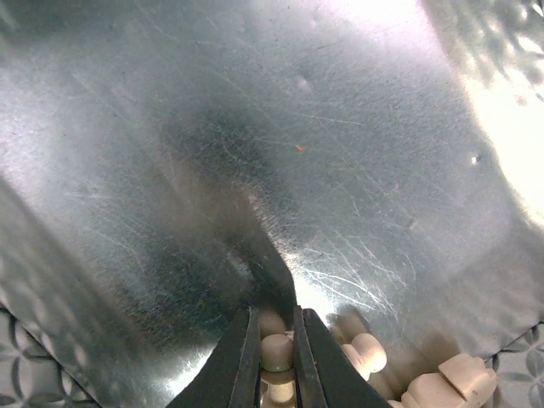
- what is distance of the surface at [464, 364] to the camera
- 10.2 cm
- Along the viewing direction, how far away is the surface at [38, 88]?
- 7.9 cm
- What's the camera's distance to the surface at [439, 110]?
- 9.8 cm
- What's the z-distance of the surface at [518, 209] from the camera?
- 10.9 cm
